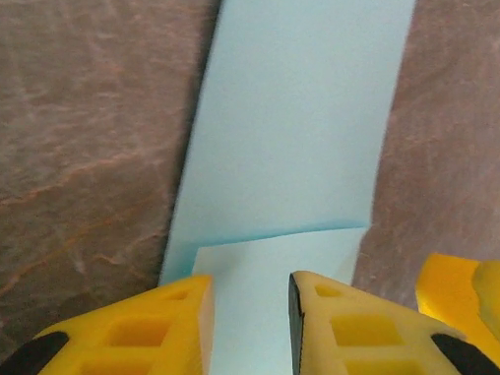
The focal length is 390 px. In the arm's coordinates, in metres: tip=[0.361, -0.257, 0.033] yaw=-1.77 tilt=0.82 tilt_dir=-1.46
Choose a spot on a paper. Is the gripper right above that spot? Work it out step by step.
Paper: at (303, 109)
Where the gripper would land: (209, 268)
Gap right in the image ~ 0.039 m
Gap up in the image ~ 0.039 m
Image right, in the arm's axes = (cos(yaw), sin(yaw)) = (cos(-1.77), sin(-1.77)) = (-0.198, -0.980)
Image up, in the arm's axes = (-sin(yaw), cos(yaw)) = (0.980, -0.198)
Move = gap right * image right + gap up * image up = 0.039 * (-0.198, -0.980) + 0.039 * (0.980, -0.198) = (0.030, -0.046) m
New position = tip + move = (0.361, -0.257) + (0.030, -0.046) = (0.391, -0.303) m
Distance to move = sqrt(0.030**2 + (-0.046)**2) = 0.055 m
Lined up (within 0.02 m)? 0.055 >= 0.02, so no
